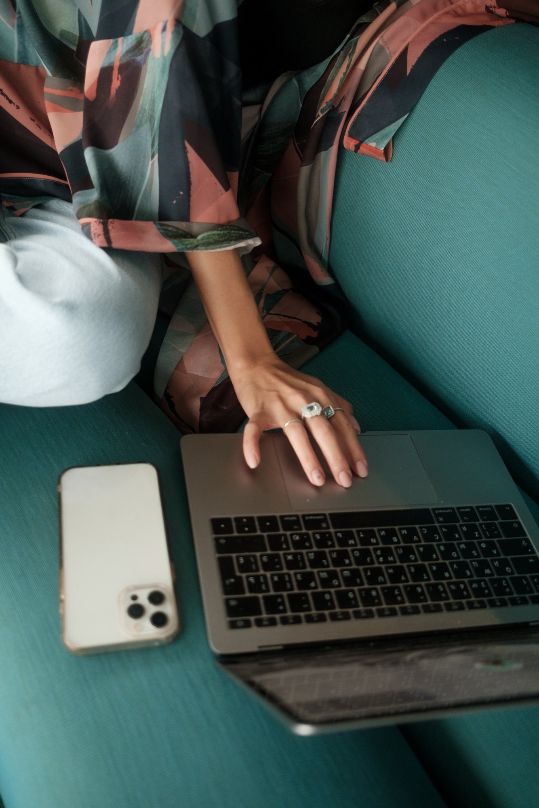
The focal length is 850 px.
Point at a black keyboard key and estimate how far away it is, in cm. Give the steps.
Location: (380, 518)
Endpoints: (330, 519), (432, 516)
Apparent span = √((432 − 330)² + (519 − 516)²) = 102 px
Actual span ≈ 9.2 cm
Distance = focal length × actual span / apparent span = 850 × 9.2 / 102 = 76.7 cm
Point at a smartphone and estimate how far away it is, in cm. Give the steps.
Location: (114, 560)
Endpoints: (108, 466), (119, 649)
Apparent span = √((119 − 108)² + (649 − 466)²) = 183 px
Actual span ≈ 14.5 cm
Distance = focal length × actual span / apparent span = 850 × 14.5 / 183 = 67.3 cm
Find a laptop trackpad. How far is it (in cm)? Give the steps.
Location: (368, 491)
Endpoints: (284, 480), (425, 475)
Apparent span = √((425 − 284)² + (480 − 475)²) = 141 px
Actual span ≈ 13.3 cm
Distance = focal length × actual span / apparent span = 850 × 13.3 / 141 = 80.2 cm
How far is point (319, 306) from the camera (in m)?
0.99
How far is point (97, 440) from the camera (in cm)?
75.9
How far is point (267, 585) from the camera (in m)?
0.70
